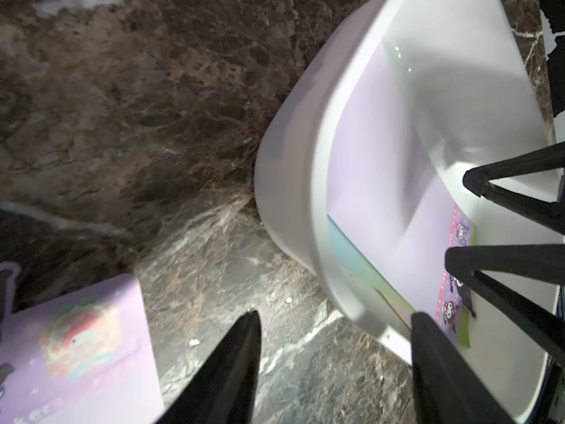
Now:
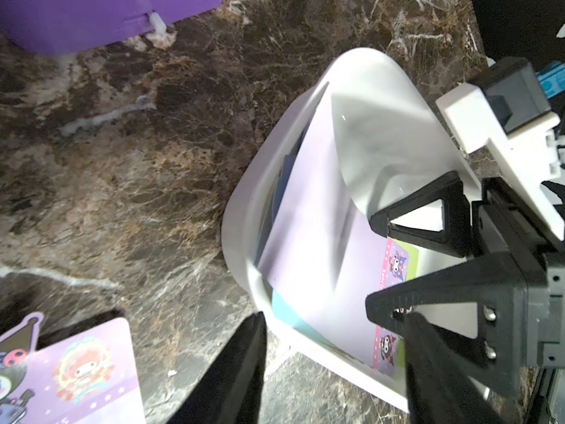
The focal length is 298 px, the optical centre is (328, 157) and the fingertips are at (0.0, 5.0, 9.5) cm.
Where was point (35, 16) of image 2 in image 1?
out of view
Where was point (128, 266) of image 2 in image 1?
[136, 208]
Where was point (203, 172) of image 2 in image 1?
[232, 95]
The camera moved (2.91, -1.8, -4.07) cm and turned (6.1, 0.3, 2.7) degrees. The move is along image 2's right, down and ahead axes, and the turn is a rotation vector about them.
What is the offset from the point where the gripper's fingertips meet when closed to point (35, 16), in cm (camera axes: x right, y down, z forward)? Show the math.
In image 1: out of view, so can't triangulate
Estimated depth: about 11.3 cm
Right of the camera: about -11.2 cm
Down from the camera: about -5.0 cm
From the fingertips = (right, down, depth) - fingertips = (-11.2, -5.0, 11.3) - (0.0, 5.0, 9.5) = (-11.2, -10.0, 1.8) cm
Between the fingers? no
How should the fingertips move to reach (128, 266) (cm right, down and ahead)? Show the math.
In image 1: (136, 208)
Lens distortion: small, but non-square pixels can throw off triangulation
Estimated depth: about 14.9 cm
Right of the camera: about -10.0 cm
Down from the camera: about 5.1 cm
From the fingertips = (right, down, depth) - fingertips = (-10.0, 5.1, 14.9) - (0.0, 5.0, 9.5) = (-10.0, 0.1, 5.4) cm
Between the fingers? no
